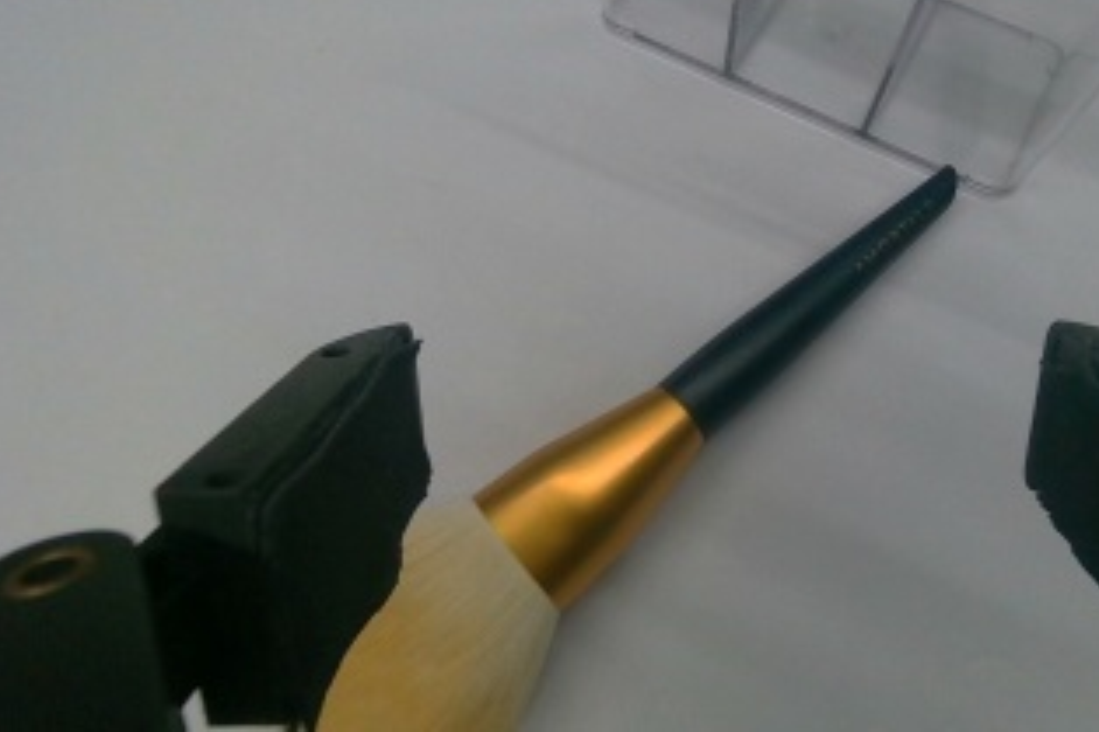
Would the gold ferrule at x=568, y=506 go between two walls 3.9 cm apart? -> Yes.
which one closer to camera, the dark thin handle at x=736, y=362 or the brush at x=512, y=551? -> The brush.
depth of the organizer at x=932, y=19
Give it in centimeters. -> 16.2 cm.
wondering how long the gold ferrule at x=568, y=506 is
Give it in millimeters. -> 45 mm.
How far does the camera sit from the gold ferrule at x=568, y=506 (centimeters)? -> 15.4 cm.
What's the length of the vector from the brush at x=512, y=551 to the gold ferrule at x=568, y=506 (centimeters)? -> 1.4 cm.
